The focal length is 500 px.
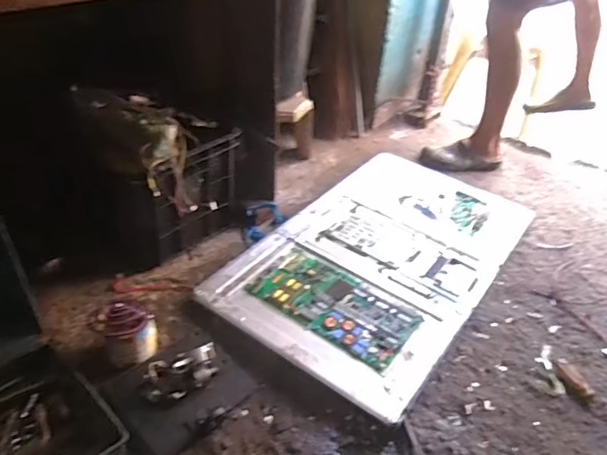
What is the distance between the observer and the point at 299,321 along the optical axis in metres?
1.134

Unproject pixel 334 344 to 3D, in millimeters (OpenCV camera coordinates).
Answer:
(69, 258, 1092)

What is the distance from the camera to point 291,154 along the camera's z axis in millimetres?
1696

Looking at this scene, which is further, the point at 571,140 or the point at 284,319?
the point at 571,140

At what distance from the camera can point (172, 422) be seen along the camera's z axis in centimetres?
96.7

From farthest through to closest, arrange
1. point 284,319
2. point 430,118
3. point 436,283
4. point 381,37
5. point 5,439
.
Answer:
1. point 430,118
2. point 381,37
3. point 436,283
4. point 284,319
5. point 5,439

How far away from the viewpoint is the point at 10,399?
0.937 m

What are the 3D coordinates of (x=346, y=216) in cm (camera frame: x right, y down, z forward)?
(12.9, -3.2, 147.4)

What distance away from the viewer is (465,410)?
1.018 meters

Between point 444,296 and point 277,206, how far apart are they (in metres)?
0.543

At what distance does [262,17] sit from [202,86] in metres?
0.263

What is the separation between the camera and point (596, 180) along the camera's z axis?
1796mm

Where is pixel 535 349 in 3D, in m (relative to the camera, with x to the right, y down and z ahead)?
(0.542, 0.285, 1.163)

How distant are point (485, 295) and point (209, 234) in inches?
29.93

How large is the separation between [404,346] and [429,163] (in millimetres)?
842

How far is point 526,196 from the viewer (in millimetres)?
1709

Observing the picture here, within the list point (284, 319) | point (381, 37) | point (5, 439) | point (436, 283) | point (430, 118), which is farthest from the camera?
point (430, 118)

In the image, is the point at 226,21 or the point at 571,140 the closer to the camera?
the point at 226,21

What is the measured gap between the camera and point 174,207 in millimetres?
1158

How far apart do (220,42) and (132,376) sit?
82.2cm

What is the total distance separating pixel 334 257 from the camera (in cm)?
131.8

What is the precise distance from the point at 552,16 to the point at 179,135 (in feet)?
4.914

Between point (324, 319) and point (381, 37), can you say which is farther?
point (381, 37)
